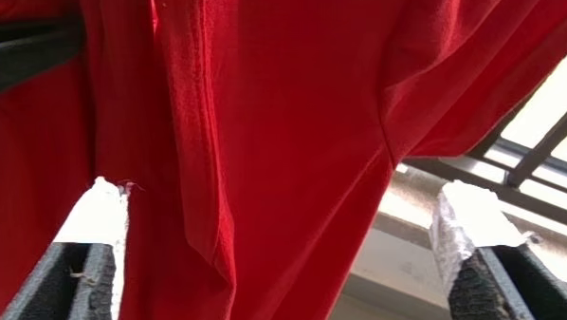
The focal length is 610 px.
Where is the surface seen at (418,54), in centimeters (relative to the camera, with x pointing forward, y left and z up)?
(18.9, -3.9, 3.0)

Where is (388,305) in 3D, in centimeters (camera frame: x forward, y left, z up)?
(114.1, -19.3, -27.0)

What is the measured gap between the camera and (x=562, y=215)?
3.117ft

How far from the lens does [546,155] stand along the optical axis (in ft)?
2.957

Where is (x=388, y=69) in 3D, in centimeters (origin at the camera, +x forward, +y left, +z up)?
(19.6, -3.2, 2.7)

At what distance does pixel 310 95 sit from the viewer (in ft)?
0.674

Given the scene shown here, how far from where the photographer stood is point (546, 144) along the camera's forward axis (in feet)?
2.914

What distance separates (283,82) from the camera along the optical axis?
20.1cm

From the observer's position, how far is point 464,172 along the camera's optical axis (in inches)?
36.92

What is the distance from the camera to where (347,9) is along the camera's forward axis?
0.187 meters

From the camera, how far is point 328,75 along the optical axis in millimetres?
201

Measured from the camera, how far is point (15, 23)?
0.608 feet
